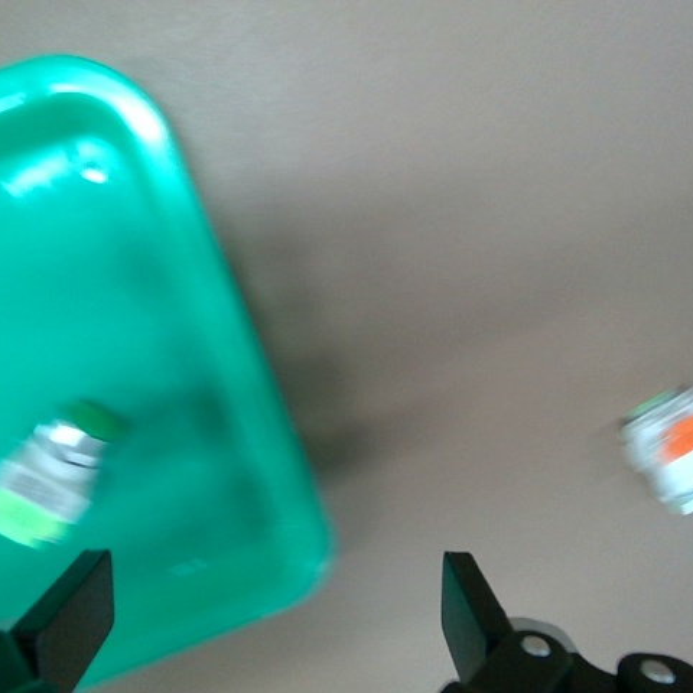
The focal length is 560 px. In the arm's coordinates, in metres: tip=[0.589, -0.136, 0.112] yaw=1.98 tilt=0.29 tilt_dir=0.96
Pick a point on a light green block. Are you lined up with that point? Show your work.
Light green block: pixel (44, 477)
Going straight down, the gripper lands at: (258, 417)
Gap right in the picture ≈ -0.096 m
Gap up in the picture ≈ -0.017 m
Picture right, in the arm's axes = (cos(yaw), sin(yaw)) = (cos(1.98), sin(1.98)) = (-0.398, 0.917)
Picture up, in the arm's axes = (-sin(yaw), cos(yaw)) = (-0.917, -0.398)
Move = gap right · picture right + gap up · picture up = -0.096 · (-0.398, 0.917) + (-0.017) · (-0.917, -0.398) = (0.054, -0.081) m
Goal = tip + move = (0.589, -0.136) + (0.054, -0.081) = (0.643, -0.217) m
Length of the move = √(0.054² + (-0.081)²) = 0.097 m
Lined up (within 0.02 m)? 0.097 ≥ 0.02, so no
